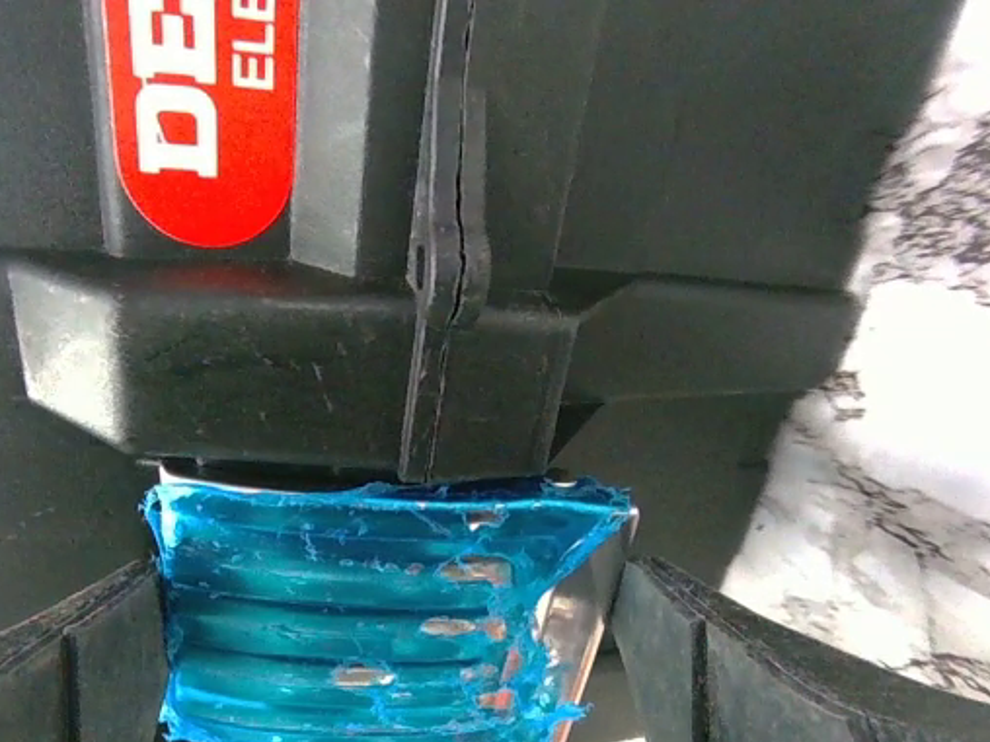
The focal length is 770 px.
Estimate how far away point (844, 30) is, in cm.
14.3
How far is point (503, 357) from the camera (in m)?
0.112
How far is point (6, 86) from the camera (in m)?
0.106
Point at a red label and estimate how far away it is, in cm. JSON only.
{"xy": [201, 69], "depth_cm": 10.2}
